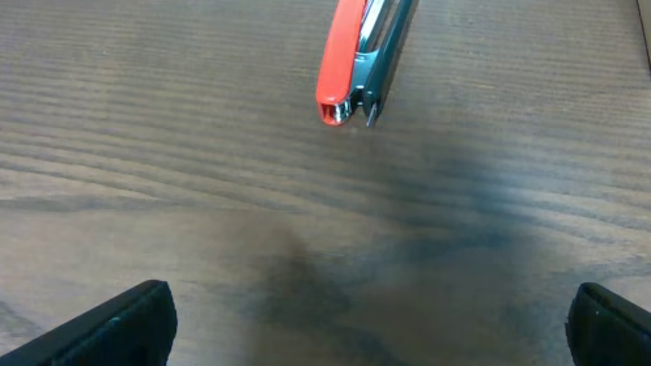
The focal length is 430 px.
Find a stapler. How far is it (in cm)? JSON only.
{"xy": [357, 63], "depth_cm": 20.4}
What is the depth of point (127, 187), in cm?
20.0
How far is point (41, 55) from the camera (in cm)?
24.2
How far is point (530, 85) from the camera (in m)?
0.216
